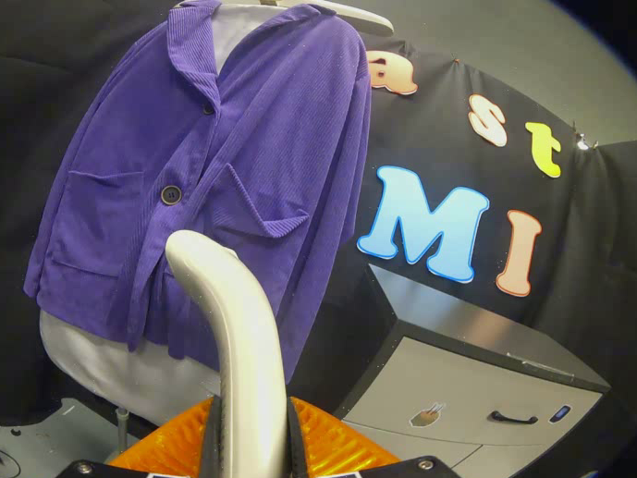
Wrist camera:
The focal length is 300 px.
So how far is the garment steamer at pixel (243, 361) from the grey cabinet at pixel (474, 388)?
0.341 metres.
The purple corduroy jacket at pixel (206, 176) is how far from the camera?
0.279 metres.
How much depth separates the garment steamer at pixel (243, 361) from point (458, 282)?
0.702 metres.
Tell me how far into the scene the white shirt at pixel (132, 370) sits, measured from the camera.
0.292 metres.
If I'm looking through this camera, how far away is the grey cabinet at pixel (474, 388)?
0.305 metres.
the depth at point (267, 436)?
0.092 metres.
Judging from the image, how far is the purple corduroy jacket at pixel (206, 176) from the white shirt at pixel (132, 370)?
0.287 metres.
